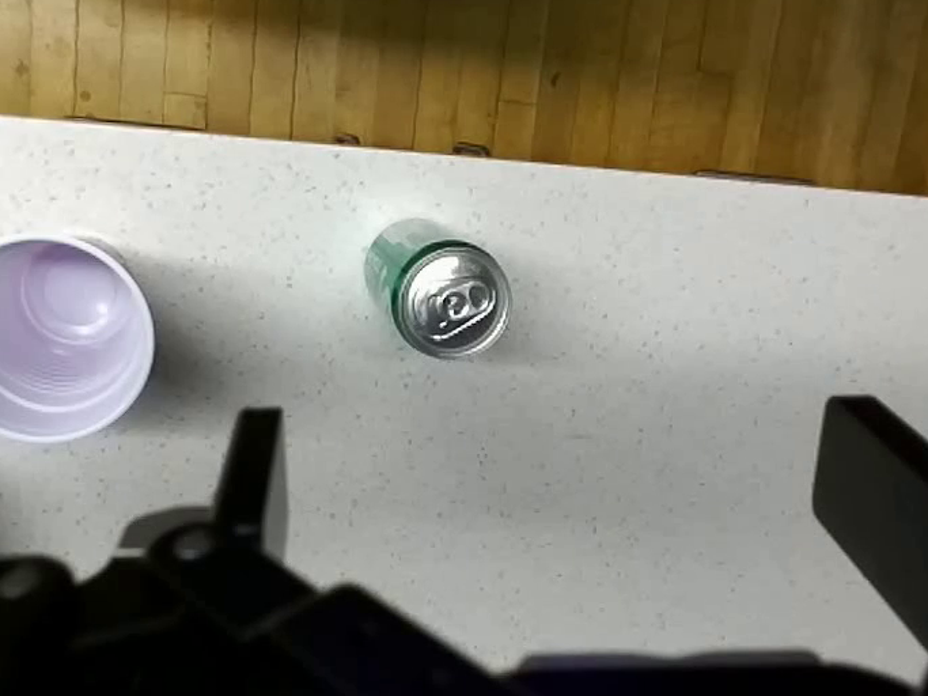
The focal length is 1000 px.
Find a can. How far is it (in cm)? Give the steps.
Pixel: (432, 277)
Edge pixels: (396, 329), (477, 247)
Size in the image = √((477 − 396)² + (329 − 247)²) = 115 px
Actual size ≈ 5.3 cm
Depth = focal length × actual size / size in the image = 1000 × 5.3 / 115 = 46.1 cm
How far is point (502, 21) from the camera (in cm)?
143.6
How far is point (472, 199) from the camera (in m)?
0.557
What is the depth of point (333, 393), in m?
0.570
